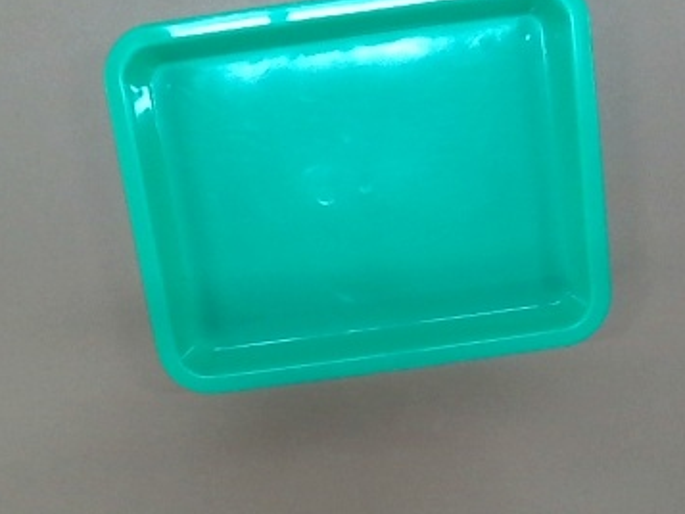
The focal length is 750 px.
<question>What depth does the camera see pixel column 325, row 317 at in cm?</question>
<answer>57.2cm</answer>
<question>Report the point-to-point distance between pixel column 373, row 447 and pixel column 662, row 137. Use cm.</question>
<answer>32.7cm</answer>
<question>What's the distance to pixel column 223, row 2 from the camera position in cm?</question>
<answer>52.6cm</answer>
<question>From the viewpoint of this shot, is pixel column 662, row 137 under 70cm away? Yes or no?</question>
<answer>yes</answer>
<question>Checking: how far is pixel column 188, row 252 from my camera right now in cm?</question>
<answer>55.9cm</answer>
<question>In this image, is pixel column 373, row 447 over 40cm away from the camera? Yes or no?</question>
<answer>yes</answer>
<question>What distance separates pixel column 336, row 491 from the camera in cm?</question>
<answer>60.6cm</answer>
